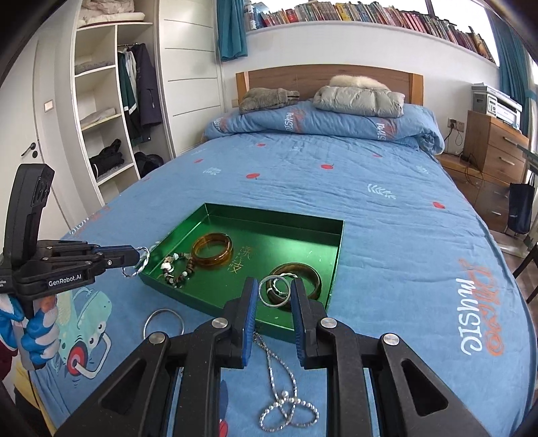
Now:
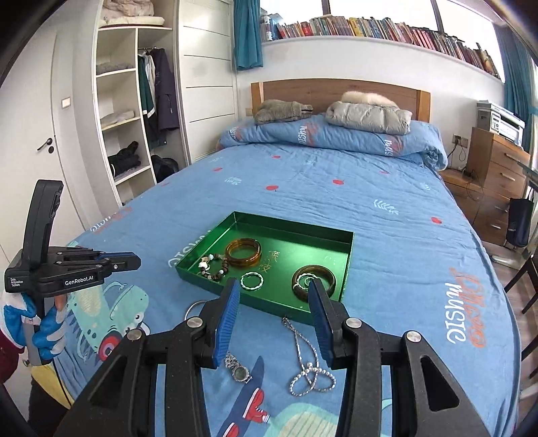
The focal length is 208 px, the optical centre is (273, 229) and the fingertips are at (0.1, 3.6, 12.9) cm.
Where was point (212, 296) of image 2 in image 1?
[174, 302]
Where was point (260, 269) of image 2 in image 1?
[229, 269]
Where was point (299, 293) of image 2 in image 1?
[274, 299]
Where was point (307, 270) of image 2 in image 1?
[286, 269]
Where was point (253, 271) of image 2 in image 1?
[221, 272]
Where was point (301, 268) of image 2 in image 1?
[279, 266]
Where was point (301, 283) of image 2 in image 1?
[279, 286]
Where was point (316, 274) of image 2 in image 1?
[297, 273]
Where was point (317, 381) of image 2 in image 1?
[295, 414]
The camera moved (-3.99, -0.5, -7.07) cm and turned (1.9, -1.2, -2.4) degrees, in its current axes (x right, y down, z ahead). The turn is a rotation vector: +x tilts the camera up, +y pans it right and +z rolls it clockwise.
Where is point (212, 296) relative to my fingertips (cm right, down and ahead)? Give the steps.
In image 1: (174, 302)
Lens distortion: too large to triangulate
Estimated depth ≈ 34.0 cm
Right of the camera ≈ -10.9 cm
Down from the camera ≈ 11.8 cm
Offset = (right, down, depth) − fingertips = (-10.9, 11.8, 34.0) − (0.1, 3.6, 12.9) = (-11.0, 8.2, 21.1) cm
If I closed now, would that point be between the fingertips? no
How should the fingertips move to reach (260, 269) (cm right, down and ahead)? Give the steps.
In image 1: (229, 269)
Lens distortion: small
With the camera's turn undone = (229, 269) rotated by (-1.9, 1.2, 2.4) degrees = (231, 274)
Parallax in x = 231 − 260 = -29 px
Pixels from centre = 231 − 273 = -42 px
Depth = (focal length × move right − pixels from centre × move ahead) ÷ parallax = (208 × (-3.99) − (-42) × (-7.07)) ÷ (-29) = (-829.92 − 296.94) ÷ (-29) = -1126.86 ÷ (-29) = 38.9 cm
Right of the camera ≈ -2.6 cm
Down from the camera ≈ 7.5 cm
Offset = (right, down, depth) − fingertips = (-2.6, 7.5, 38.9) − (0.1, 3.6, 12.9) = (-2.7, 3.9, 26.0) cm
If I closed now, would that point be between the fingertips? no
